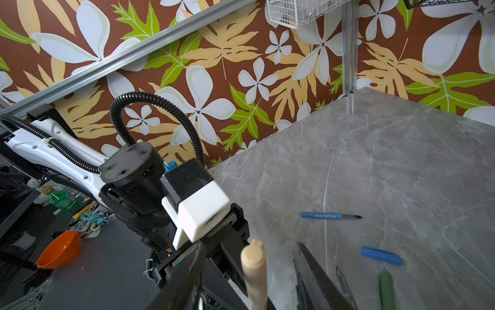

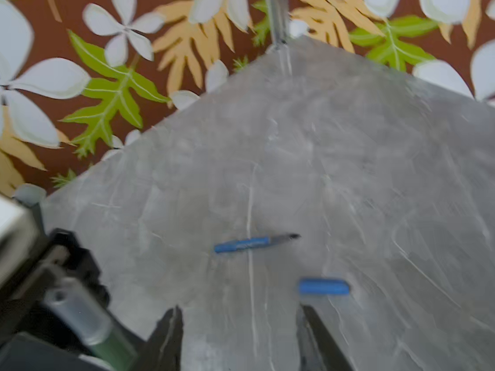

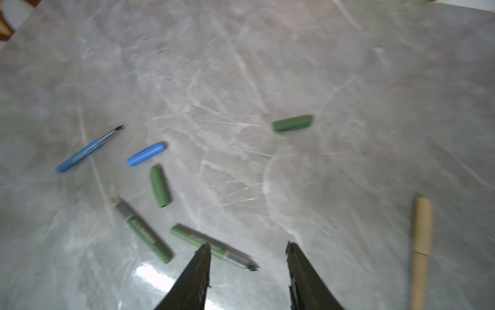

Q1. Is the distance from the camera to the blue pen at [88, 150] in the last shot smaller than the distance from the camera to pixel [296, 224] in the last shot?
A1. nope

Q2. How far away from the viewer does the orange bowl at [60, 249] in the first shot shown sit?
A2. Looks like 581 millimeters.

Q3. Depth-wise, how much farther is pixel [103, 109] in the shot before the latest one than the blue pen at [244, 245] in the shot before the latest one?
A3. Estimated 192 millimeters.

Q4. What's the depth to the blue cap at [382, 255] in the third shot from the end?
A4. The depth is 300 millimeters.

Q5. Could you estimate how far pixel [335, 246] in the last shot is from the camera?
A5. Approximately 212 millimeters.

